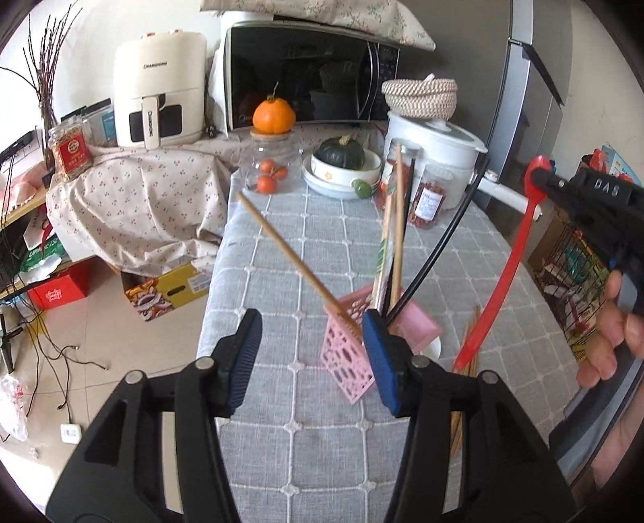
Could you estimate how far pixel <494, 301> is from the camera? The camera is 13.7 centimetres from pixel <494, 301>.
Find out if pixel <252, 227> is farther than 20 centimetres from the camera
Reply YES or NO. YES.
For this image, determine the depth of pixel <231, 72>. Somewhere near 38.1 centimetres.
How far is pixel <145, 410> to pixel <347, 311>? approx 18.5 centimetres
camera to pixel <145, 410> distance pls Roughly 5.2 centimetres from the viewpoint.
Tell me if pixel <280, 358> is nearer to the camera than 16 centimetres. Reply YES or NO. NO.
